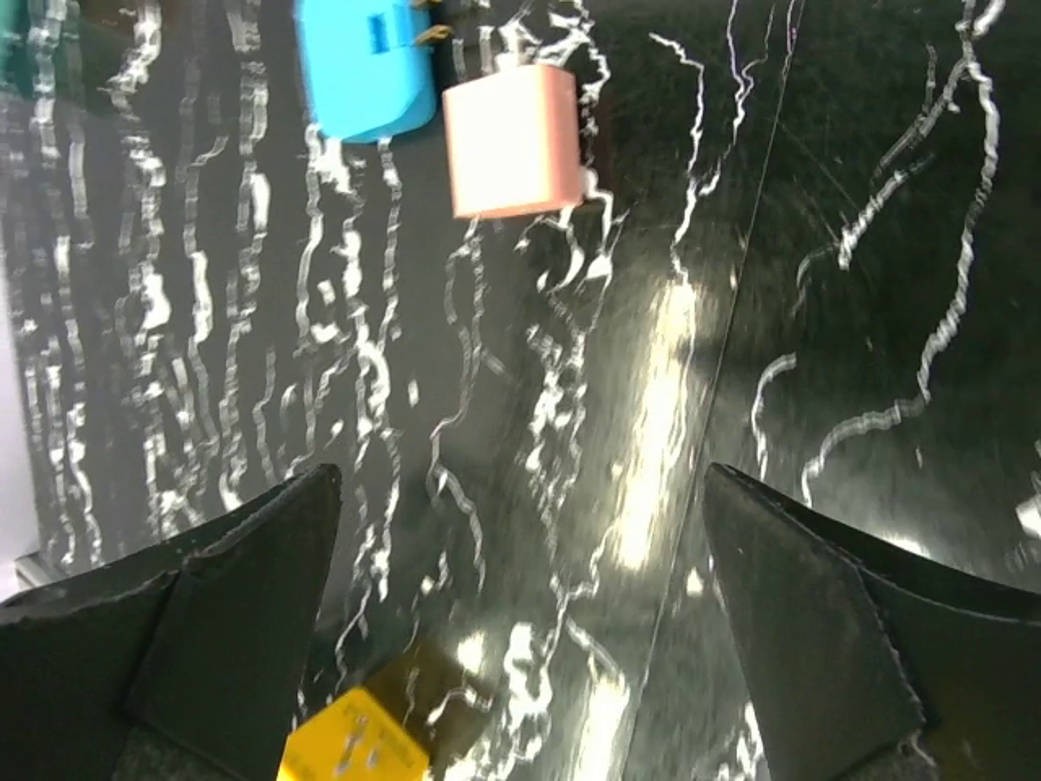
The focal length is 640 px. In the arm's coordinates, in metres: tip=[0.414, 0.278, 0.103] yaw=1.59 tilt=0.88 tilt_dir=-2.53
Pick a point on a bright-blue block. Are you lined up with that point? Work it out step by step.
Bright-blue block: at (366, 74)
Going straight down, the gripper lands at: (666, 415)
Error right in the image ~ -0.117 m
Error up in the image ~ 0.125 m
Image right, in the arm's axes = (cos(yaw), sin(yaw)) = (cos(1.59), sin(1.59)) = (-0.019, 1.000)
Image up, in the arm's axes = (-sin(yaw), cos(yaw)) = (-1.000, -0.019)
Move = error right * image right + error up * image up = -0.117 * (-0.019, 1.000) + 0.125 * (-1.000, -0.019) = (-0.123, -0.119) m
Goal = tip + move = (0.414, 0.278) + (-0.123, -0.119) = (0.291, 0.159) m
Length of the move = sqrt((-0.123)**2 + (-0.119)**2) = 0.171 m
Lined up (within 0.02 m)? 0.171 >= 0.02, so no
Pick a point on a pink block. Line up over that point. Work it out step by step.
Pink block: at (511, 121)
Going straight down, the gripper lands at: (666, 415)
Error right in the image ~ -0.042 m
Error up in the image ~ 0.096 m
Image right, in the arm's axes = (cos(yaw), sin(yaw)) = (cos(1.59), sin(1.59)) = (-0.019, 1.000)
Image up, in the arm's axes = (-sin(yaw), cos(yaw)) = (-1.000, -0.019)
Move = error right * image right + error up * image up = -0.042 * (-0.019, 1.000) + 0.096 * (-1.000, -0.019) = (-0.095, -0.044) m
Goal = tip + move = (0.414, 0.278) + (-0.095, -0.044) = (0.319, 0.234) m
Length of the move = sqrt((-0.095)**2 + (-0.044)**2) = 0.105 m
Already lined up (within 0.02 m)? 0.105 >= 0.02, so no
